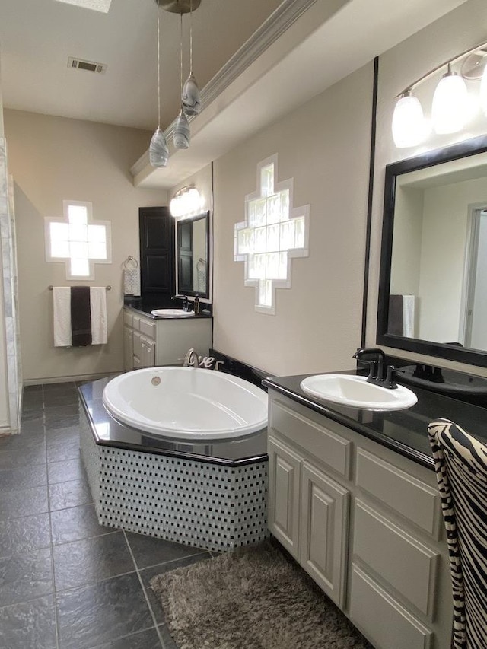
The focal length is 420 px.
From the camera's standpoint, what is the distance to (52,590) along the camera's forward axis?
1.67 meters

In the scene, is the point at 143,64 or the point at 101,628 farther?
the point at 143,64

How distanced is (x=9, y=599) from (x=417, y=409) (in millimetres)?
1703

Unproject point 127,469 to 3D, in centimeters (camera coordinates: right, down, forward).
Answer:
(-57, 71, 206)

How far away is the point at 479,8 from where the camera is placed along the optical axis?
1481 millimetres

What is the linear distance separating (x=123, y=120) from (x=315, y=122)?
2966mm

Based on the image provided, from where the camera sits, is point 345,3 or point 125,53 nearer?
point 345,3

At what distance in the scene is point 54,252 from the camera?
461cm

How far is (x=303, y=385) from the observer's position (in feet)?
5.61

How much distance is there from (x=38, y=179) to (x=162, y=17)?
2.51m

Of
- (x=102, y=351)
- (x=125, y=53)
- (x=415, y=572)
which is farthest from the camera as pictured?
(x=102, y=351)

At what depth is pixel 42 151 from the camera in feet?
14.5

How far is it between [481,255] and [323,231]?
0.96m

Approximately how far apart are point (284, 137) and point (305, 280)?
37.7 inches

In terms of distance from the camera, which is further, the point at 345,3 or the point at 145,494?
the point at 145,494

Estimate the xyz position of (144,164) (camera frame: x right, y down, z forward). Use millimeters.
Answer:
(-1016, -1648, 4316)

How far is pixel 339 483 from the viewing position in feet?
4.60

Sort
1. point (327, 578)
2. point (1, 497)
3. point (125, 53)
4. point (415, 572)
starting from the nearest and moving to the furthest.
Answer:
point (415, 572) < point (327, 578) < point (1, 497) < point (125, 53)

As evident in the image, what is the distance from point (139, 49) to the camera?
302 centimetres

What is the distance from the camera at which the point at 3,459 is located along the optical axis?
2.83m

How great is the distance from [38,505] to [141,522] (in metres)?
0.65

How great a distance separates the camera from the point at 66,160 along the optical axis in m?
4.55

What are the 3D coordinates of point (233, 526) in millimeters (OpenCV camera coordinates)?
(-47, 920, 1909)
